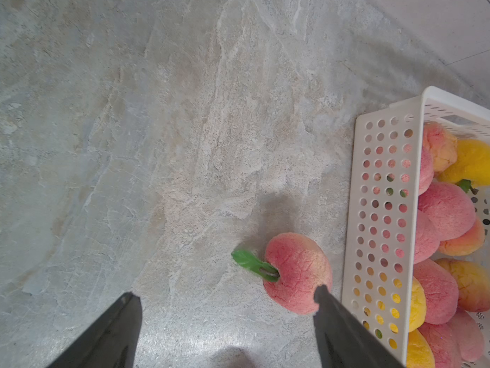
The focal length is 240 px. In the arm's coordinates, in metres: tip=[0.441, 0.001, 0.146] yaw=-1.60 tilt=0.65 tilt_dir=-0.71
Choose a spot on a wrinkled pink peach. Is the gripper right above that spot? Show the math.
Wrinkled pink peach: at (293, 252)
Spot straight below the gripper: (168, 227)
Gap right in the image ≈ 0.101 m
Gap up in the image ≈ -0.022 m
Image right, in the arm's axes = (cos(yaw), sin(yaw)) = (cos(-1.60), sin(-1.60)) = (-0.029, -1.000)
Image up, in the arm's axes = (-sin(yaw), cos(yaw)) = (1.000, -0.029)
Move = gap right · image right + gap up · image up = 0.101 · (-0.029, -1.000) + (-0.022) · (1.000, -0.029) = (-0.025, -0.100) m
Target = tip + move = (0.441, 0.001) + (-0.025, -0.100) = (0.416, -0.099) m
Length of the move = √((-0.025)² + (-0.100)²) = 0.103 m
Lined up (within 0.02 m)? 0.103 ≥ 0.02, so no
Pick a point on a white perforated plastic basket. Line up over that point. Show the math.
White perforated plastic basket: at (384, 169)
Spot straight below the gripper: (168, 227)
Gap right in the image ≈ 0.231 m
Gap up in the image ≈ 0.048 m
Image right, in the arm's axes = (cos(yaw), sin(yaw)) = (cos(-1.60), sin(-1.60)) = (-0.029, -1.000)
Image up, in the arm's axes = (-sin(yaw), cos(yaw)) = (1.000, -0.029)
Move = gap right · image right + gap up · image up = 0.231 · (-0.029, -1.000) + 0.048 · (1.000, -0.029) = (0.041, -0.232) m
Target = tip + move = (0.441, 0.001) + (0.041, -0.232) = (0.482, -0.231) m
Length of the move = √(0.041² + (-0.232)²) = 0.236 m
Lined up to begin with (within 0.02 m)? 0.236 ≥ 0.02, so no
